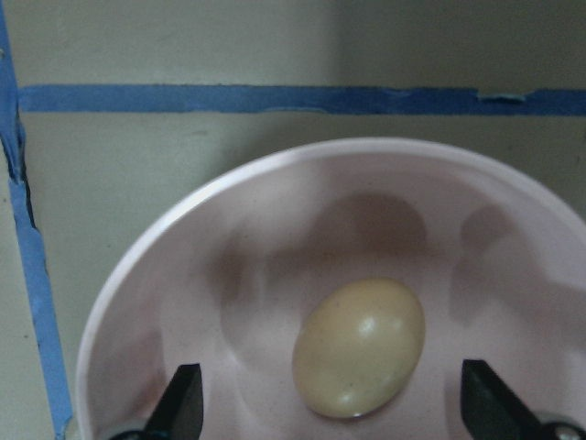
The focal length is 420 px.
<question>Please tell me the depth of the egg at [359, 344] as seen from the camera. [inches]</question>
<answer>5.8 in</answer>
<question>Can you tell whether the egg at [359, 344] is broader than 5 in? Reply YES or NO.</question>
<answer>NO</answer>
